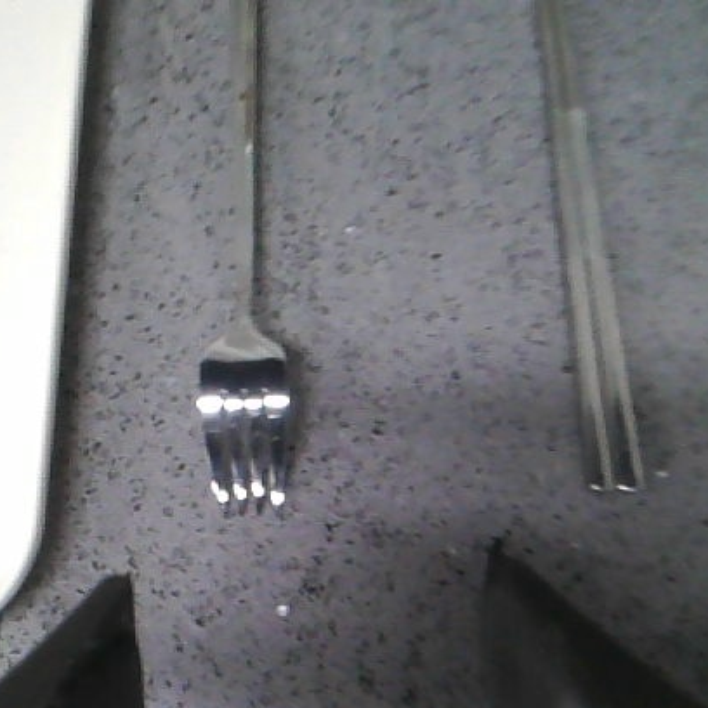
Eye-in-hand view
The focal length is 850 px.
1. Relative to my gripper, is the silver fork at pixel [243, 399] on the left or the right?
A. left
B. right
A.
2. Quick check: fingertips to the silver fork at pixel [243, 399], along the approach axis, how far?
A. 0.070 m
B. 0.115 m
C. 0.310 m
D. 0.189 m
B.
